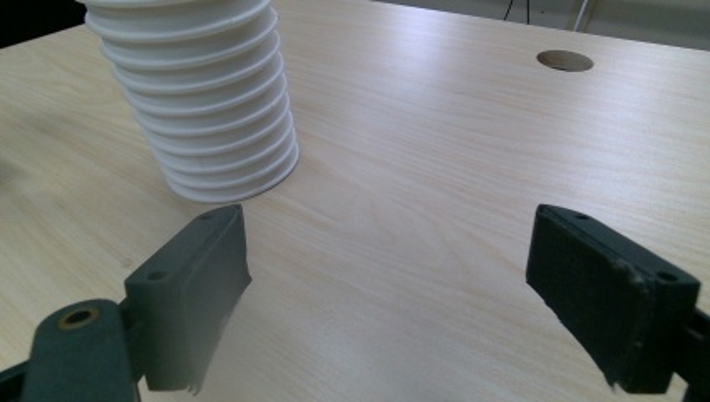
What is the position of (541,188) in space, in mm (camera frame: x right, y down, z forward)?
(110, -7, 213)

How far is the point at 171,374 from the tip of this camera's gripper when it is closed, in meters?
0.067

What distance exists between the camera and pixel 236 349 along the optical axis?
0.148 meters

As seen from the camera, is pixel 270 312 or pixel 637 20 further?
pixel 637 20

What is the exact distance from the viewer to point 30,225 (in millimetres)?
205

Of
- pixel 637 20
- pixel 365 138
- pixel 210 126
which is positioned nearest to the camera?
pixel 210 126

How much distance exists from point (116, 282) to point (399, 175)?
0.528ft

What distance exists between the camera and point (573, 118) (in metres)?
0.270

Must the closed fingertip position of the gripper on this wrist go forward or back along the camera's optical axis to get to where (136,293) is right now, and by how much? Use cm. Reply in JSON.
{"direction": "back", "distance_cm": 4.9}

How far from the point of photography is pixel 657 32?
3.545ft

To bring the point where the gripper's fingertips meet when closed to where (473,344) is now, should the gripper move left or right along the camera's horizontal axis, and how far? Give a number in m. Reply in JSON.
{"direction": "right", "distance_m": 0.039}

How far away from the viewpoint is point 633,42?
1.215 ft

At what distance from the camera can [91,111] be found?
0.981 ft

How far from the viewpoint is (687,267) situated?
0.170 m

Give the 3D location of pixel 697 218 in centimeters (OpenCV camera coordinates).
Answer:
(18.2, 1.0, 19.2)

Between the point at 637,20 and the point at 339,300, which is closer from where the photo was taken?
the point at 339,300

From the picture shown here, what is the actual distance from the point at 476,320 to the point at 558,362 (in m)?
0.033

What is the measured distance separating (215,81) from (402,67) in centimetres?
21.5

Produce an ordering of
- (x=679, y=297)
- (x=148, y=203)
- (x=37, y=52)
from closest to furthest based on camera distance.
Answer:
(x=679, y=297) → (x=148, y=203) → (x=37, y=52)

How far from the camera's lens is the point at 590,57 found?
0.346m

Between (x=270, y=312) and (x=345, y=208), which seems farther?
(x=345, y=208)

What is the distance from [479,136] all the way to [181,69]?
0.190 meters

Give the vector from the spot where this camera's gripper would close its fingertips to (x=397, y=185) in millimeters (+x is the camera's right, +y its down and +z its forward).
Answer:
(17, -16, 107)

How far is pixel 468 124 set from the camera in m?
0.266

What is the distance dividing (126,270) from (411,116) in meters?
0.208

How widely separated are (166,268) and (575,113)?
0.301m

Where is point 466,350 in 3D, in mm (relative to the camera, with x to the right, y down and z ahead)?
(45, 60, 145)
